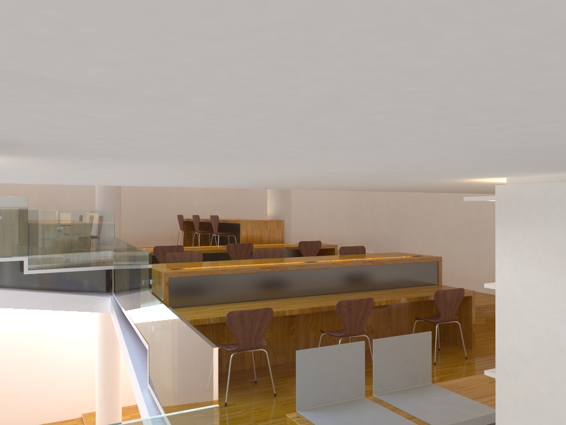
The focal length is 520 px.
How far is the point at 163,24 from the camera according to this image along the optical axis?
0.35m

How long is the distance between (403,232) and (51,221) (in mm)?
5315

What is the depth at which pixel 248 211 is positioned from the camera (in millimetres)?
12240

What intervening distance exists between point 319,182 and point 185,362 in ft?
5.10

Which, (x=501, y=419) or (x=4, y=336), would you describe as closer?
(x=501, y=419)

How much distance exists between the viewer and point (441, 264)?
5904mm

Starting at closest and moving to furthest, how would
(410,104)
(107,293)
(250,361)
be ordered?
(410,104) < (250,361) < (107,293)

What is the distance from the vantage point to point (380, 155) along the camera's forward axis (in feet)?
3.77

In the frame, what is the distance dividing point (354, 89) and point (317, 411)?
2.60 m

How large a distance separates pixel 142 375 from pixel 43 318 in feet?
21.8

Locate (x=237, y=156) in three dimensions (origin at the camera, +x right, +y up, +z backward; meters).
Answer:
(-0.10, 0.13, -1.17)

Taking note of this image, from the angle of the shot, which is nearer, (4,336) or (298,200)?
(4,336)

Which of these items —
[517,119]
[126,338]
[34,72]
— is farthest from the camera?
[126,338]

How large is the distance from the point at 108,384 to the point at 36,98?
9.33 metres

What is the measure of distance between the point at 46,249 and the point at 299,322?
12.3ft

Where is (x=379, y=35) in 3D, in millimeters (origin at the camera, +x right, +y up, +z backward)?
(68, 125, -368)

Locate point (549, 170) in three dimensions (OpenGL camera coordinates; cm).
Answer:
(80, 13, -156)

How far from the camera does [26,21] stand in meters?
0.34

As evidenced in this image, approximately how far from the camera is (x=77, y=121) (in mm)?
722

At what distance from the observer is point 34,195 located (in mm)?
10149

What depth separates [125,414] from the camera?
10498mm

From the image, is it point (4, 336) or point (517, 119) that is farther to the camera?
point (4, 336)

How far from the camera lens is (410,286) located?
571 centimetres
